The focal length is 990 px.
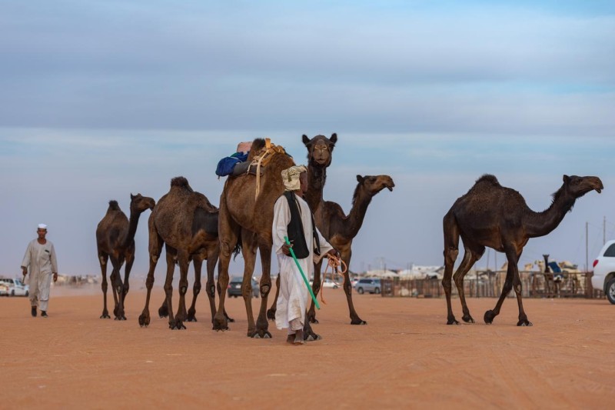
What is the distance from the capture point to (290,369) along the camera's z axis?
9539 mm

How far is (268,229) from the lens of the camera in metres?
14.5

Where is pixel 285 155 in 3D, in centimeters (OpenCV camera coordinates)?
(-34, -78, 1537)

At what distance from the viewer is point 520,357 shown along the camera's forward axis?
1073 cm

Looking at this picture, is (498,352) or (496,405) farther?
(498,352)

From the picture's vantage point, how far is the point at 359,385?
27.2 ft

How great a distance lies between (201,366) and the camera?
395 inches

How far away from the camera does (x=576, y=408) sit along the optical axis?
7176mm

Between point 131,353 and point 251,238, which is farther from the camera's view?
point 251,238

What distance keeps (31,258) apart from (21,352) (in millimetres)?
13570

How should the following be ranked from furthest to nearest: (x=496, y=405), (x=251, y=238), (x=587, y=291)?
1. (x=587, y=291)
2. (x=251, y=238)
3. (x=496, y=405)

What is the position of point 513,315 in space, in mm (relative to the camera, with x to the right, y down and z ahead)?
(4778, 2554, 22906)

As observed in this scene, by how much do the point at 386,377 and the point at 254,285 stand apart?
183 feet

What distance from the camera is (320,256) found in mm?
13414

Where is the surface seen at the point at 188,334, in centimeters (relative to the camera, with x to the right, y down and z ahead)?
(-191, 208, 1585)

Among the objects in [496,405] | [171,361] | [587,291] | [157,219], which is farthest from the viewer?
[587,291]

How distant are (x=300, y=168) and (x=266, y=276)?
1.85 metres

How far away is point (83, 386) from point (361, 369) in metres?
2.63

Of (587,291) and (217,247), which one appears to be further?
(587,291)

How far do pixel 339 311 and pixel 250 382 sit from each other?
19.4 metres

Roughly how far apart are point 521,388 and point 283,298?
525 cm

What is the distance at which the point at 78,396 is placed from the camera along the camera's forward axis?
8023mm

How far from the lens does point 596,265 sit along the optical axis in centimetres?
3078
